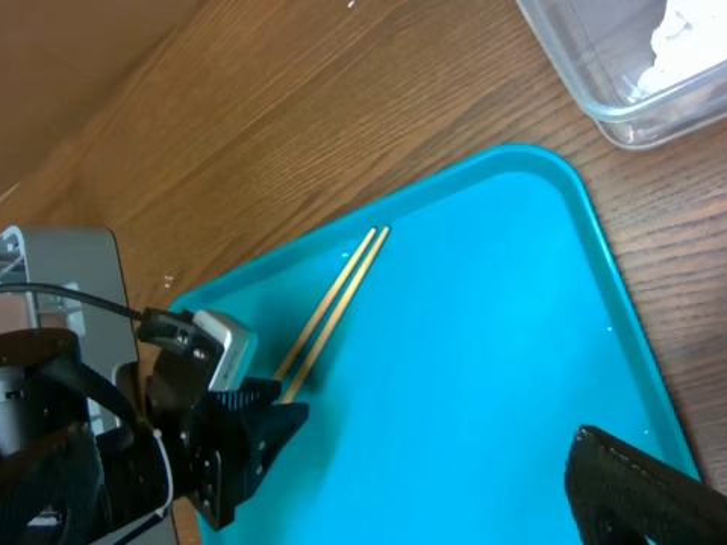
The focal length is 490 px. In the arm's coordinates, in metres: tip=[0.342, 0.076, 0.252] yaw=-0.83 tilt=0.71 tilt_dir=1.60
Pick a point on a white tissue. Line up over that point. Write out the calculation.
White tissue: pixel (709, 29)
Spot straight below the gripper: (554, 331)
Offset right in the image ≈ 0.077 m
Offset up in the image ≈ 0.158 m
Image right, in the arm's axes = (cos(yaw), sin(yaw)) = (cos(-0.83), sin(-0.83)) = (0.675, -0.738)
Image up, in the arm's axes = (-sin(yaw), cos(yaw)) = (0.738, 0.675)
Move = offset right × image right + offset up × image up = 0.077 × (0.675, -0.738) + 0.158 × (0.738, 0.675) = (0.169, 0.050) m
New position = tip + move = (0.342, 0.076) + (0.169, 0.050) = (0.511, 0.126) m
Length of the move = √(0.169² + 0.050²) = 0.176 m
Lined up before moving (within 0.02 m)? 0.176 ≥ 0.02, so no
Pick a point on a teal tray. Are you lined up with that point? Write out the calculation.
Teal tray: pixel (488, 355)
Spot straight below the gripper: (554, 331)
Offset right in the image ≈ -0.042 m
Offset up in the image ≈ -0.019 m
Image right, in the arm's axes = (cos(yaw), sin(yaw)) = (cos(-0.83), sin(-0.83)) = (0.675, -0.738)
Image up, in the arm's axes = (-sin(yaw), cos(yaw)) = (0.738, 0.675)
Move = offset right × image right + offset up × image up = -0.042 × (0.675, -0.738) + (-0.019) × (0.738, 0.675) = (-0.042, 0.018) m
New position = tip + move = (0.342, 0.076) + (-0.042, 0.018) = (0.300, 0.094) m
Length of the move = √((-0.042)² + 0.018²) = 0.046 m
Lined up (within 0.02 m)? 0.046 ≥ 0.02, so no
